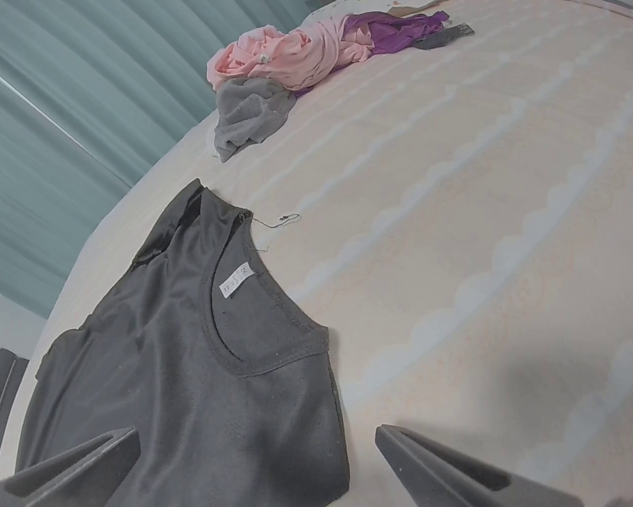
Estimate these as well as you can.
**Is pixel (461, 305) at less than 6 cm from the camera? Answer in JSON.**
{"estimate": false}

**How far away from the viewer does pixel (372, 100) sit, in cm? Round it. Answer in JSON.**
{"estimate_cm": 32}

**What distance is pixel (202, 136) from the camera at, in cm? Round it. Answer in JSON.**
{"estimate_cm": 76}

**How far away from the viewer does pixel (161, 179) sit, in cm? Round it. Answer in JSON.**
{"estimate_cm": 70}

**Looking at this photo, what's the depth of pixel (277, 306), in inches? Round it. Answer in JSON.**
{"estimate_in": 7}

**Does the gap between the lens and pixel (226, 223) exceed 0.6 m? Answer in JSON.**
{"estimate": false}

